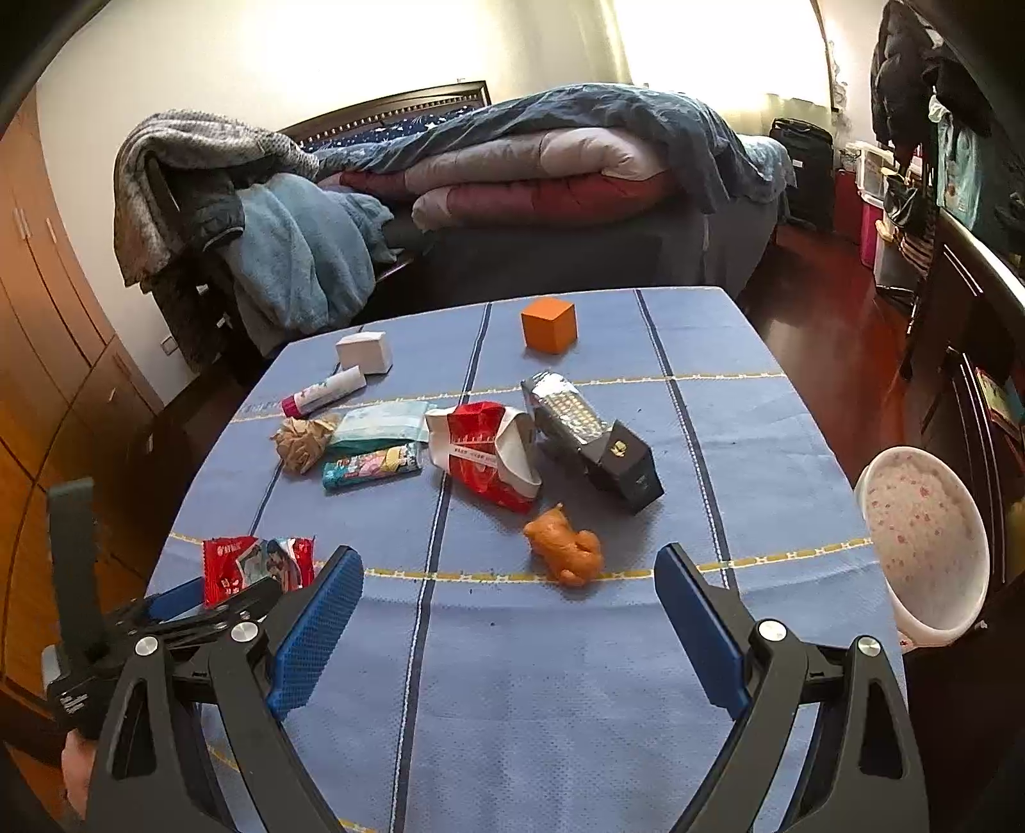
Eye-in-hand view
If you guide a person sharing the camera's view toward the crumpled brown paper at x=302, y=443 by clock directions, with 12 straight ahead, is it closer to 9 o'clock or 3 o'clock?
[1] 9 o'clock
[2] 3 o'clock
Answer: [1] 9 o'clock
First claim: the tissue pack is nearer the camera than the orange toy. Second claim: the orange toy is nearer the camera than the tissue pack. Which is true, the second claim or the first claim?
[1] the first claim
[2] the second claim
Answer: [2] the second claim
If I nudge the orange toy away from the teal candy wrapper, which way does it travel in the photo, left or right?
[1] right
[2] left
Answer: [1] right
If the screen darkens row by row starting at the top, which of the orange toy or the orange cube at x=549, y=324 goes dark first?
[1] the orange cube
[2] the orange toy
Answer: [1] the orange cube
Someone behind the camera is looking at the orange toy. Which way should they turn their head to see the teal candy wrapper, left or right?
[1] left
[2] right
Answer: [1] left
